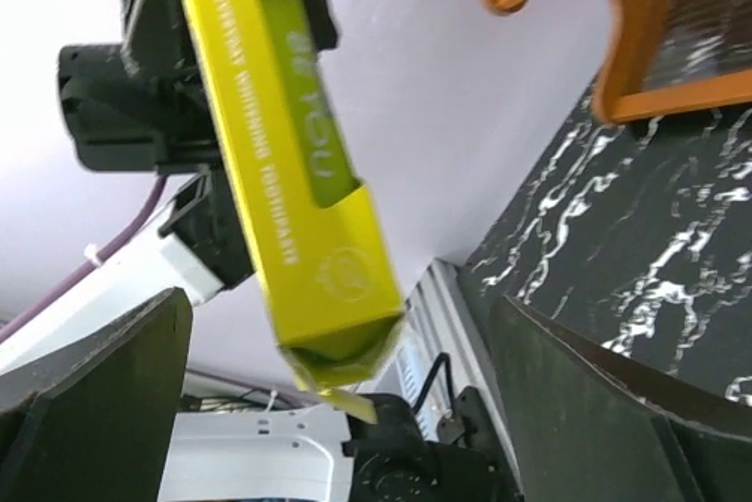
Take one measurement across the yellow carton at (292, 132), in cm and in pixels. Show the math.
Real size: about 2.8 cm
Opposite edges: (223, 152), (334, 121)
Apparent size = sqrt((334 - 223)^2 + (152 - 121)^2) = 115 px
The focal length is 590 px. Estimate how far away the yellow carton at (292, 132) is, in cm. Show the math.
Distance from the camera = focal length * real size / apparent size = 590 * 2.8 / 115 = 14.4 cm
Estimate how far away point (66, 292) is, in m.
0.374
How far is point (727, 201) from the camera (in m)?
0.397
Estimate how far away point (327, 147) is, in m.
0.144
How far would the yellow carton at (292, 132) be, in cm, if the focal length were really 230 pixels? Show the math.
Distance from the camera = focal length * real size / apparent size = 230 * 2.8 / 115 = 5.6 cm
